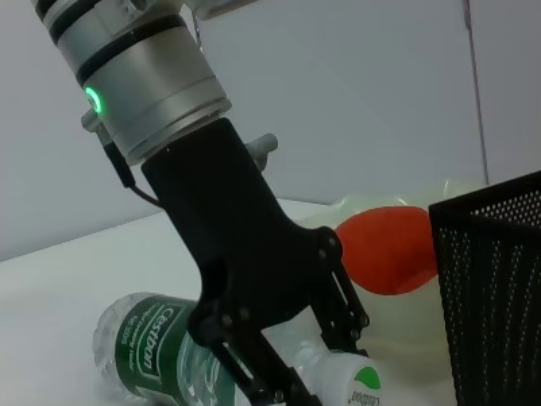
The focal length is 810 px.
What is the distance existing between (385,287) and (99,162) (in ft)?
1.703

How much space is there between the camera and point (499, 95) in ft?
2.151

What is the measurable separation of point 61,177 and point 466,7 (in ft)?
1.599

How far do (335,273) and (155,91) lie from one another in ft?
0.375

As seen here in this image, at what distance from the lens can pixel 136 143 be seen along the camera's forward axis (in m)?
0.347

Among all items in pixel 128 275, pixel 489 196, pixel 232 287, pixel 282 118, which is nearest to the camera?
pixel 232 287

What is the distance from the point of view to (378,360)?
480 mm

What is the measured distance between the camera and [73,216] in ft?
3.064

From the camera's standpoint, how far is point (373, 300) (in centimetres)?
43.9

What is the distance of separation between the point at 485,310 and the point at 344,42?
0.474 m

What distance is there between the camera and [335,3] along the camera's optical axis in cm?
77.6

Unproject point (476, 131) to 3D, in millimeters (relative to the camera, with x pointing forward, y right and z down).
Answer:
(686, 170, -59)

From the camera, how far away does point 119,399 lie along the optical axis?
1.599 feet

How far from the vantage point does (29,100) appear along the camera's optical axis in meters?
0.889

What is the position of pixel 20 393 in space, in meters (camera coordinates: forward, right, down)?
(0.521, -0.161, 0.123)

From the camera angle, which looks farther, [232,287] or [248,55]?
[248,55]

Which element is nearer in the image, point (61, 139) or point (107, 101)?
point (107, 101)

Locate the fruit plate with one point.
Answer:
(404, 319)
